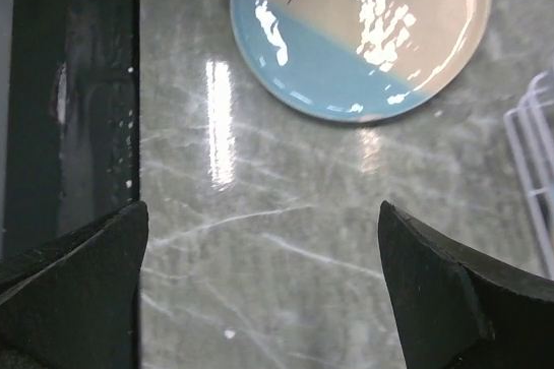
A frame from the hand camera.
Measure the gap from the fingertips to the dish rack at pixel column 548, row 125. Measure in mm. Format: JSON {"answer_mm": 285}
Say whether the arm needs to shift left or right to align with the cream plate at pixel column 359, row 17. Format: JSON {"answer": "right"}
